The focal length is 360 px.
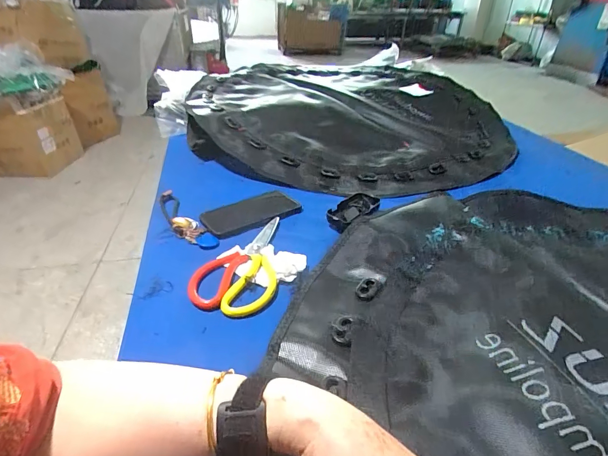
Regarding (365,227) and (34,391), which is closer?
(34,391)

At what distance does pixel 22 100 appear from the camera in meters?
2.212

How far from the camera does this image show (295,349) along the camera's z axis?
1.300 ft

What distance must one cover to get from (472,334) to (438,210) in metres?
0.252

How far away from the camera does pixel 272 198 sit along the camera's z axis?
669mm

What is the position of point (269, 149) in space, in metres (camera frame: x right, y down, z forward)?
(-0.075, -0.173, 0.795)

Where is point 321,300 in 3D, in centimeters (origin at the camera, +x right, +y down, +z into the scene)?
(2.2, 9.1, 45.8)

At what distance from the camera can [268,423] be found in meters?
0.246

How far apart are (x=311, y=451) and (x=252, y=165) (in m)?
0.618

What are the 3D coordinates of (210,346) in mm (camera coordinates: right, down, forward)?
(-104, 132, 403)

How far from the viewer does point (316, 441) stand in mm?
232

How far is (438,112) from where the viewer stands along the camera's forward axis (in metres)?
1.088

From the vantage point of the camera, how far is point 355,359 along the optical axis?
379mm

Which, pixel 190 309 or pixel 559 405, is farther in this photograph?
pixel 190 309

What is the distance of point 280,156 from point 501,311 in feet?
1.715

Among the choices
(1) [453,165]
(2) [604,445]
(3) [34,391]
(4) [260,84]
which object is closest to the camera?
(3) [34,391]

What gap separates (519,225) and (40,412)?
645 mm

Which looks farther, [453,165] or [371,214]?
[453,165]

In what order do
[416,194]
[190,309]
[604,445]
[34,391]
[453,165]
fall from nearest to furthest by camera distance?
[34,391] → [604,445] → [190,309] → [416,194] → [453,165]

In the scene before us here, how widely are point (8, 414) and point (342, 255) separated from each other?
39.0 centimetres

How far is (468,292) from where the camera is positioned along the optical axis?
44.6cm

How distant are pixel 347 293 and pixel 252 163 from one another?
416 millimetres

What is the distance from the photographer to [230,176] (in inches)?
31.35
